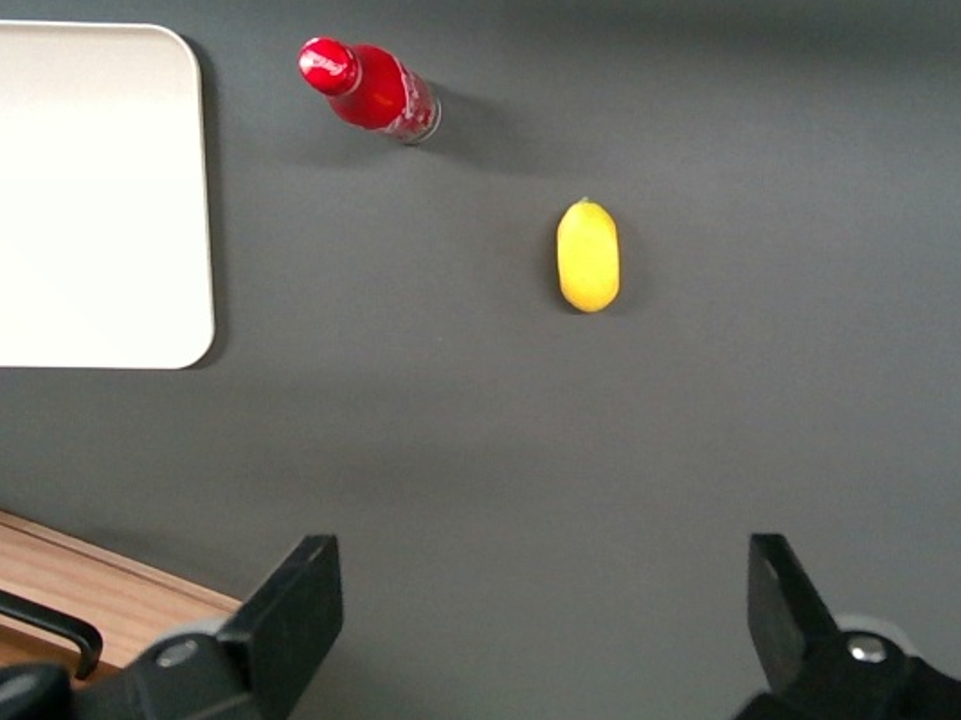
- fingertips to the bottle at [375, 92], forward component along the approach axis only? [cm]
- 27.0 cm
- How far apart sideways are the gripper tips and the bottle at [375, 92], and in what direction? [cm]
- 11.2 cm left
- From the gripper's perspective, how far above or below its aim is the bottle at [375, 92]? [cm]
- 14.7 cm up
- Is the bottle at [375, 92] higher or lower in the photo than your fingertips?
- higher
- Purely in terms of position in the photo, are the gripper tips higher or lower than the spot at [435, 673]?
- higher
